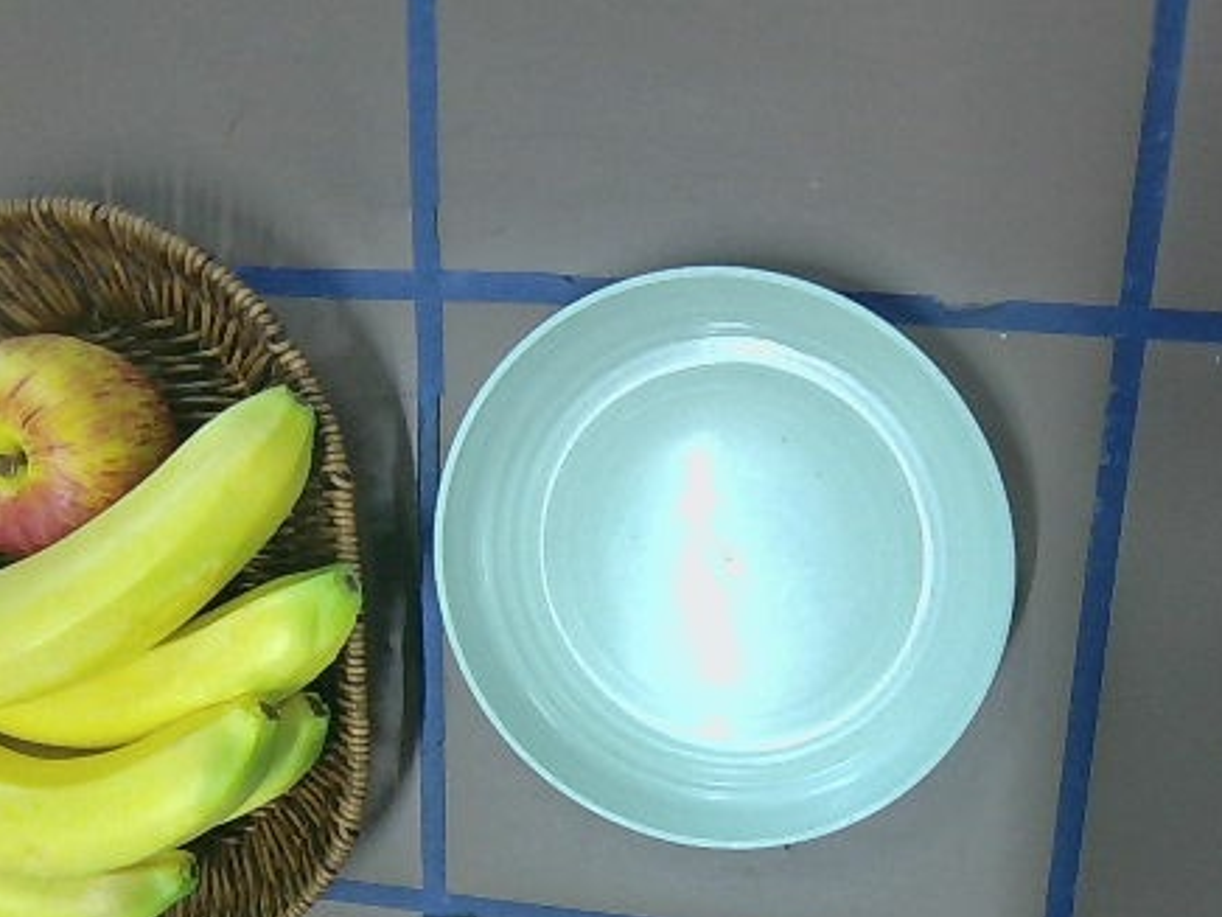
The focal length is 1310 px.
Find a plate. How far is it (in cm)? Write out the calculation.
Position in the image: (721, 551)
Edges: (725, 267), (725, 848)
Span in pixels = 848 - 267 = 581 px
True span ≈ 19.6 cm
Distance = focal length · true span / span in pixels = 1310 · 19.6 / 581 = 44.2 cm
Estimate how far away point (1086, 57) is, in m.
0.40
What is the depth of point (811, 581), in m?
0.45
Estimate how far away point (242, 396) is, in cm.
45.6
